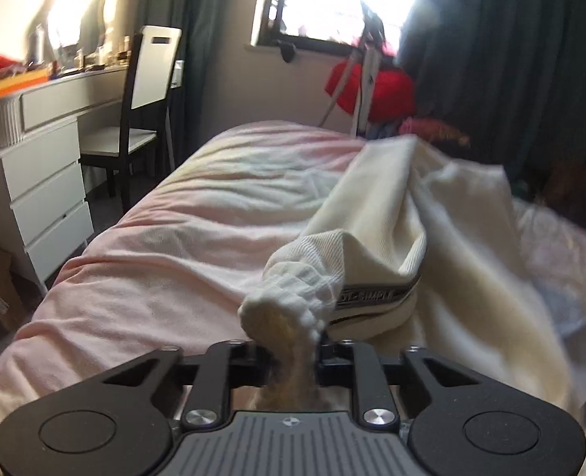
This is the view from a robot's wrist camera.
[request] The white drawer desk at column 45, row 176 or the bed at column 167, row 237, farther from camera?
[reply] the white drawer desk
[request] For my depth test, please say which of the surface at column 148, row 171 and the surface at column 161, row 62 is the farther object.
[reply] the surface at column 148, row 171
[request] Along the viewing direction, how far away is the dark chair at column 139, row 106? Round it. Write numbers in words.
[reply] one hundred fifteen centimetres
[request] Quick one: depth of the surface at column 146, row 233? Round it. Write numbers in words.
[reply] twenty-eight centimetres
[request] Report the depth value at the surface at column 534, row 191. Round it. Write numbers in words.
[reply] one hundred eight centimetres
[request] What's the camera depth reading for the surface at column 303, row 0? Round it. Write numbers in words.
[reply] one hundred forty-eight centimetres
[request] Can you tell how far the surface at column 508, row 132 is from the camera? Round it. Write numbers in words.
[reply] one hundred thirty-eight centimetres
